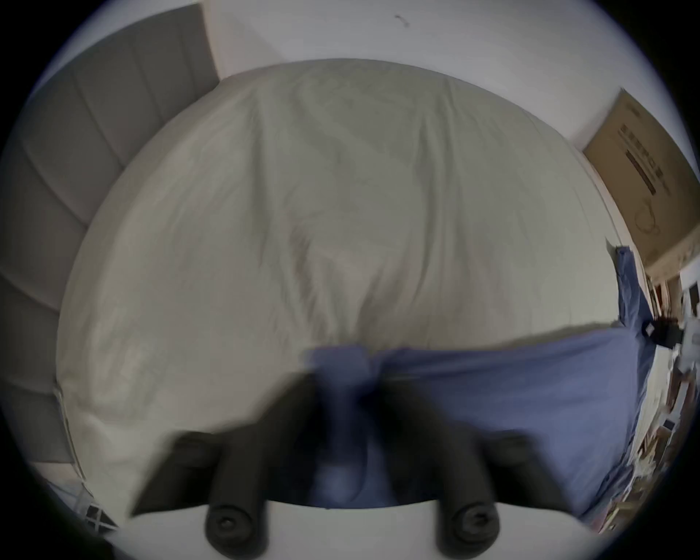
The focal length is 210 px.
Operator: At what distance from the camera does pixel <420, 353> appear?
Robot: 113 millimetres
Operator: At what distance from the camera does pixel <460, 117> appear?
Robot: 229 millimetres
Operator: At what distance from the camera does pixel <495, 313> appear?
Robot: 122 millimetres
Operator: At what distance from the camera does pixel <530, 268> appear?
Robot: 135 millimetres
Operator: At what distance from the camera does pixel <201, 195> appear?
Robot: 159 millimetres
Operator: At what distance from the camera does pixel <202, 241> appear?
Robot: 139 millimetres
